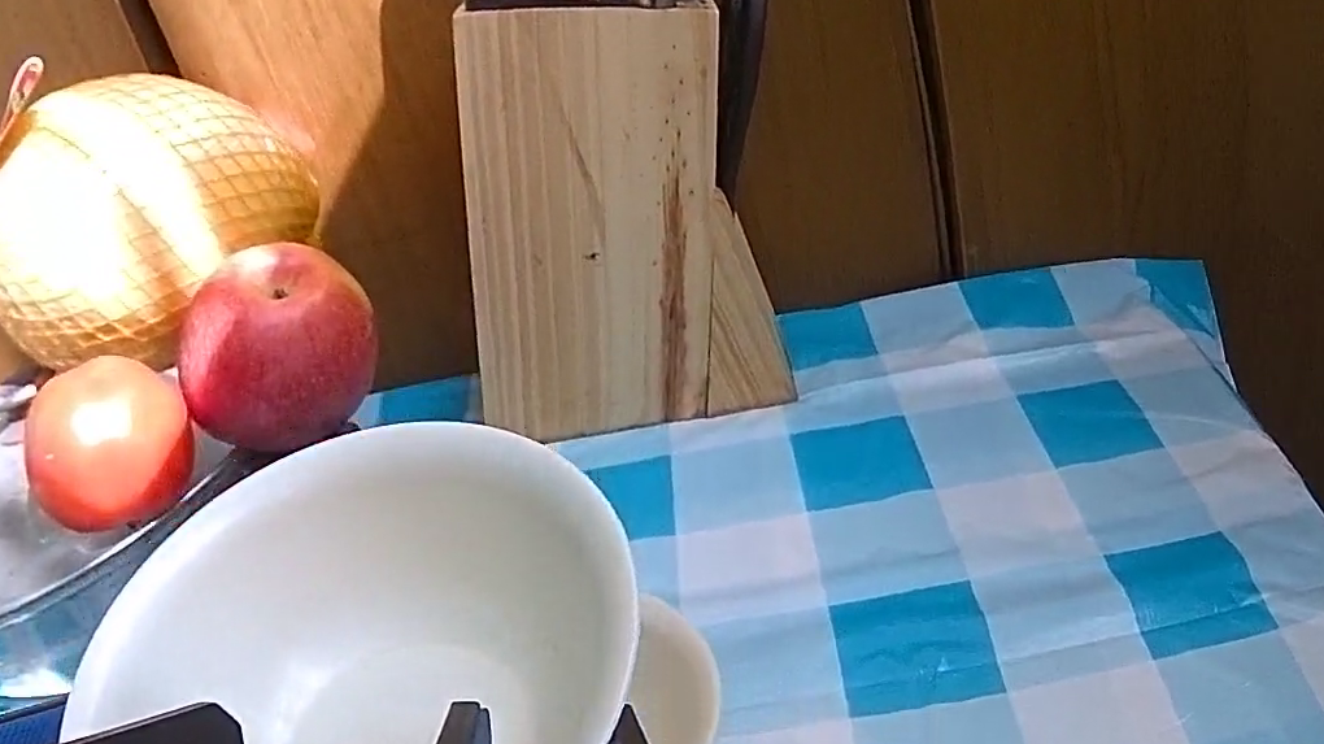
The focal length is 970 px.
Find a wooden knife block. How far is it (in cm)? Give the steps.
Pixel: (621, 299)
Edge pixels: (468, 228), (729, 205)
Size in the image = sqrt((729 - 468)**2 + (228 - 205)**2) = 262 px
Real size ~ 11.4 cm
Distance from the camera = focal length * real size / size in the image = 970 * 11.4 / 262 = 42.2 cm
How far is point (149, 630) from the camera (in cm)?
17.4
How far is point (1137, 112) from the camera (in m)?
0.405
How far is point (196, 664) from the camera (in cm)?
17.6
